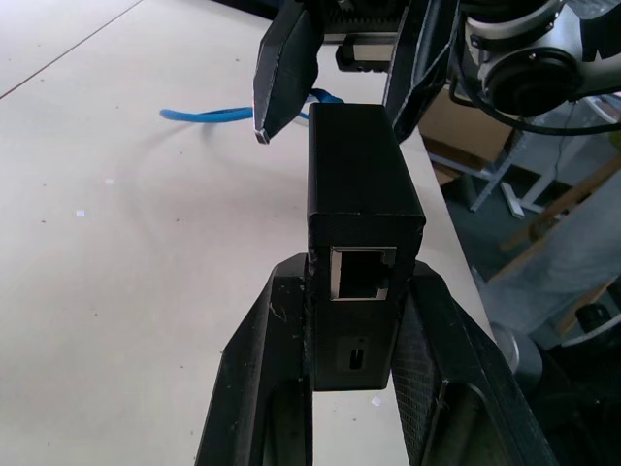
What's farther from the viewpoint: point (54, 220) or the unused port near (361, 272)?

Point (54, 220)

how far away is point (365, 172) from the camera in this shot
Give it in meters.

Roughly 0.079 meters

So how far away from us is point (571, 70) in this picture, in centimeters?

Roughly 24.1 centimeters

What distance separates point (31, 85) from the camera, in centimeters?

Roughly 30.9 centimeters

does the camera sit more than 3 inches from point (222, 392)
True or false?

False

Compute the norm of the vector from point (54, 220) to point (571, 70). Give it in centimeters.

Roughly 33.4 centimeters

